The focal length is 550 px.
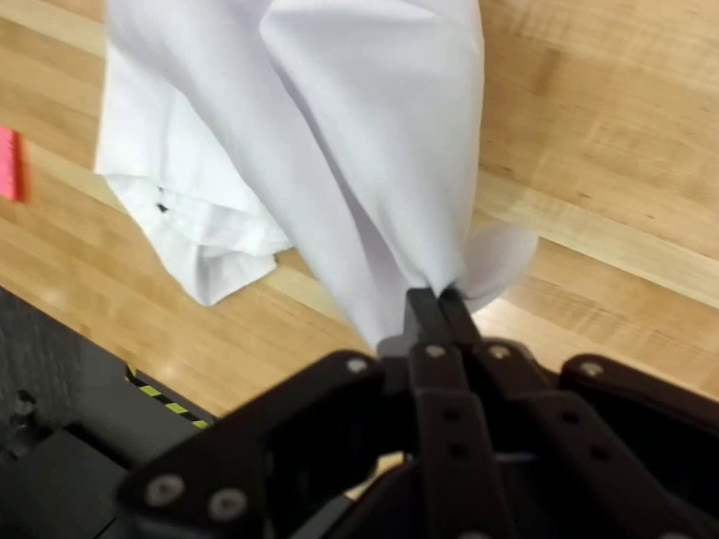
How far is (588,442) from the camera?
0.299ft

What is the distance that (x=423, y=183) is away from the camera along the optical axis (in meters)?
0.17

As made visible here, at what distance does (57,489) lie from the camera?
2023 mm

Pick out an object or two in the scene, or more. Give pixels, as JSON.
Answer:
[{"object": "linen", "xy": [383, 112]}]

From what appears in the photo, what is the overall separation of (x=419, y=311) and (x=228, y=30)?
11.1cm

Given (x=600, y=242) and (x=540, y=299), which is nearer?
(x=600, y=242)

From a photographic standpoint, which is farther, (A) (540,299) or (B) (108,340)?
(B) (108,340)

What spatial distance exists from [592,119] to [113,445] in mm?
2328

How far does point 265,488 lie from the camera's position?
0.284 feet

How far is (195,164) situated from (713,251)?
1.178 ft

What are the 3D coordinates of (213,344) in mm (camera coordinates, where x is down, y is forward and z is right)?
(72, 523, -141)

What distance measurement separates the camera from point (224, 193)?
0.42 m

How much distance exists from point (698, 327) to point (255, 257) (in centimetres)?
30.5

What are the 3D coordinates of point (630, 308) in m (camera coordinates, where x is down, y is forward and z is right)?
(0.025, 0.358, 0.173)

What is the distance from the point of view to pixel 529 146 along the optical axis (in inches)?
13.58

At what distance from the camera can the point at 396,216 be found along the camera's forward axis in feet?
0.56

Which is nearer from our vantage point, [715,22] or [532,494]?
[532,494]

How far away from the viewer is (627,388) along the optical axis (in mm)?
114
